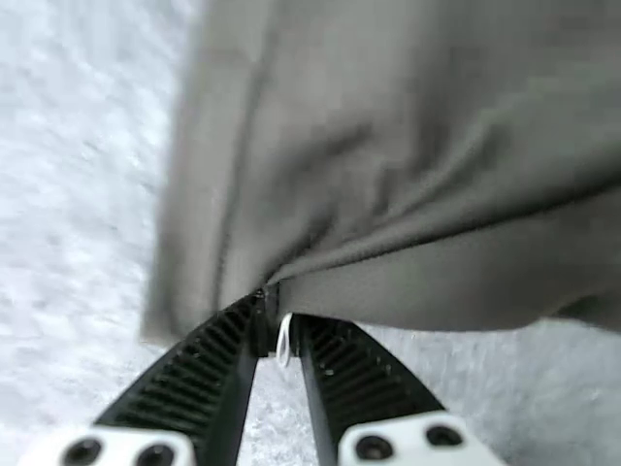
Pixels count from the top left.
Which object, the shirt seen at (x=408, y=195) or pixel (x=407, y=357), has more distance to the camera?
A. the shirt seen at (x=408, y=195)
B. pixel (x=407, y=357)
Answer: B. pixel (x=407, y=357)
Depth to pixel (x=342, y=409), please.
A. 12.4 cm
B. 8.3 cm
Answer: B. 8.3 cm
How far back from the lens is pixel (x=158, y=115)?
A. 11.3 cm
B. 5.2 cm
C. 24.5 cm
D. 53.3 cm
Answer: A. 11.3 cm
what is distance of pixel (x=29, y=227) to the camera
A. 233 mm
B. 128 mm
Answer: B. 128 mm
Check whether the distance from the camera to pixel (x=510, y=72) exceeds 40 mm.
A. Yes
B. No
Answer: A. Yes
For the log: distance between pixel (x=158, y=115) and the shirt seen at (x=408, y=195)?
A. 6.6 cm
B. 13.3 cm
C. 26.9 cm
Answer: A. 6.6 cm
